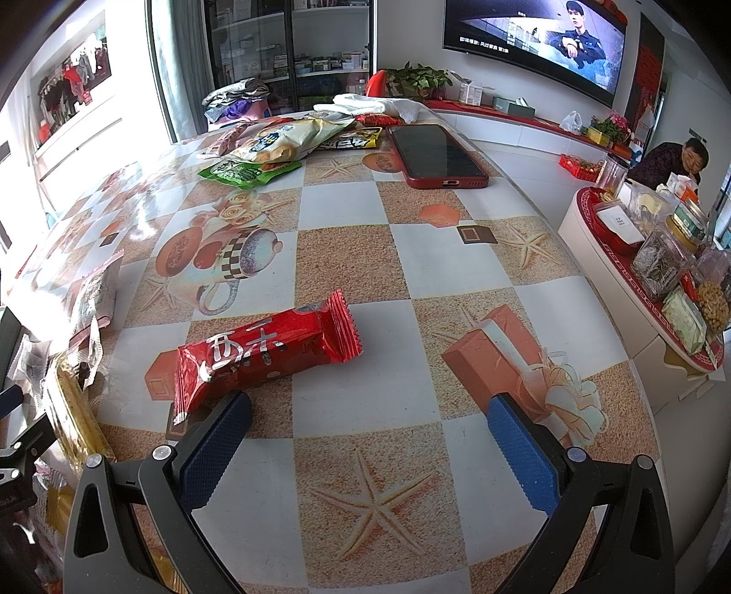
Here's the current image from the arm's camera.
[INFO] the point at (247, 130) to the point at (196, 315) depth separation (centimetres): 18.2
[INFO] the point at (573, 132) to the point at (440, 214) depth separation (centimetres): 126.1
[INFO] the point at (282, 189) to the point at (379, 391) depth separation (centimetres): 9.7
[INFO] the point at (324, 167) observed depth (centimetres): 23.0
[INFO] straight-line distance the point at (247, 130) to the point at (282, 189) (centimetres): 21.7
